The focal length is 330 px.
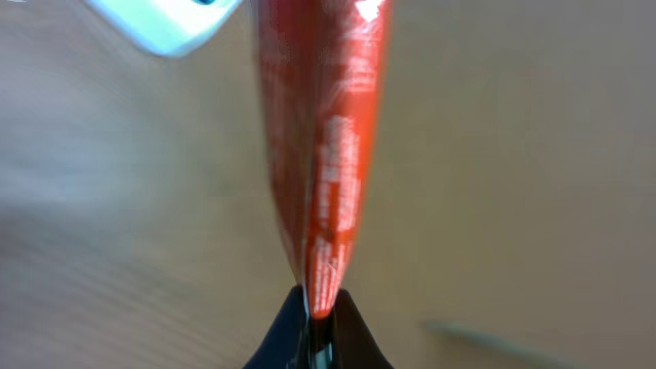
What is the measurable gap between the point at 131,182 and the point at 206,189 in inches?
2.57

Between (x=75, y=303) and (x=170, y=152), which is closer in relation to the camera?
(x=75, y=303)

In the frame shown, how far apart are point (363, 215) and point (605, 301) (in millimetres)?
344

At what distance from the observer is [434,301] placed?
0.692 meters

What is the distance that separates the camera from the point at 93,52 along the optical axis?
244 millimetres

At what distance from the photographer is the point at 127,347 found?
26.4 cm

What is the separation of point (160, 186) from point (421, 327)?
587mm

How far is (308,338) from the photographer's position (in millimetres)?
75

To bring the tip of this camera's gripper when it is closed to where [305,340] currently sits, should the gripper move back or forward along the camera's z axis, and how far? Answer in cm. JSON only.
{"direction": "back", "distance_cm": 2.2}

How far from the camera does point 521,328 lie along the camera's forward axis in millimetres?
601

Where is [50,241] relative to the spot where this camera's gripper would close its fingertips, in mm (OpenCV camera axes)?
(-190, 5, 133)

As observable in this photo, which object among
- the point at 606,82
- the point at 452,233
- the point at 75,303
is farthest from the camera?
the point at 452,233

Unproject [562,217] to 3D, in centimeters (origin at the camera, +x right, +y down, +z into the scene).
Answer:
(27.4, 4.0, 38.1)

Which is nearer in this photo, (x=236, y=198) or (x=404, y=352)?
(x=236, y=198)

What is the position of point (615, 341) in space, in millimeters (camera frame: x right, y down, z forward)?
(436, 238, 496)

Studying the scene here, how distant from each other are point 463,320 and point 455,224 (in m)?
0.315

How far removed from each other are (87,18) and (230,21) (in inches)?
4.90

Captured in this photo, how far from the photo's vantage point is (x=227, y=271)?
33.2cm

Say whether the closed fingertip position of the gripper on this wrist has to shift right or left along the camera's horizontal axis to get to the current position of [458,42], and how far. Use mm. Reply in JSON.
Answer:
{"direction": "right", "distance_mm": 121}

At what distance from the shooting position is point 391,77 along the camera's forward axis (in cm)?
35.9

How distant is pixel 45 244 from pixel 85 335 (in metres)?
0.074

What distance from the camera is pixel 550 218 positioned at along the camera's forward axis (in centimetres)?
39.1

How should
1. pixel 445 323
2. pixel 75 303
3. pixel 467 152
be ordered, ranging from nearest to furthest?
pixel 75 303 < pixel 467 152 < pixel 445 323

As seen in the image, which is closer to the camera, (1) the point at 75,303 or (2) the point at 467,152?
(1) the point at 75,303

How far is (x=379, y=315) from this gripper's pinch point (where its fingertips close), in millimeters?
497

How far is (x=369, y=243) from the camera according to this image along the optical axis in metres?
0.519

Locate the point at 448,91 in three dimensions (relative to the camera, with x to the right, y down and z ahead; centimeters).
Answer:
(12.6, -9.4, 33.9)
